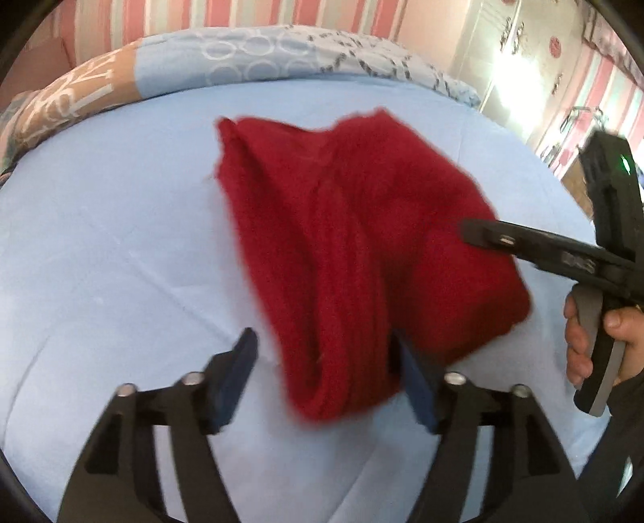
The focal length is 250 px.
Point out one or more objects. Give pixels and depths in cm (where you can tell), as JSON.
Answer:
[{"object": "light blue bed sheet", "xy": [101, 250]}, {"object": "red knitted garment", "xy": [354, 250], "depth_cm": 13.1}]

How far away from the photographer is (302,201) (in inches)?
5.65

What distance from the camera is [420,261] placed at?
0.503 ft

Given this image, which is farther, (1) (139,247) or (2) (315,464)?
(1) (139,247)

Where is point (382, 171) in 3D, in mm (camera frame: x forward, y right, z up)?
(179, 47, 72)

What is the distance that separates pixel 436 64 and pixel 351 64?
2.826 feet

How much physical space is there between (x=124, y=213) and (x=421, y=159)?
0.30 m

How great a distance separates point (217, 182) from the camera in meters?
0.24

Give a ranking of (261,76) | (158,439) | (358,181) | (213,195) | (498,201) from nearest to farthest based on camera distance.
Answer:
(158,439), (358,181), (213,195), (498,201), (261,76)

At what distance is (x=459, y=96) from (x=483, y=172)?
0.67 m

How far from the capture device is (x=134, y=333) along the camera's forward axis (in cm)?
13.5

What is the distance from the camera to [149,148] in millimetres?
272

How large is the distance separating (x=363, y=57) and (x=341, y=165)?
0.66 m

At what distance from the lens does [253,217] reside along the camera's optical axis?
0.15 meters

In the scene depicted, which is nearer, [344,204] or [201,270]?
[344,204]

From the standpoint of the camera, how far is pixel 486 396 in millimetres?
63

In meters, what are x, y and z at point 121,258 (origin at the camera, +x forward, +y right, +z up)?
(0.168, -0.178, 0.005)

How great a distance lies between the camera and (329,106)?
16.61 inches
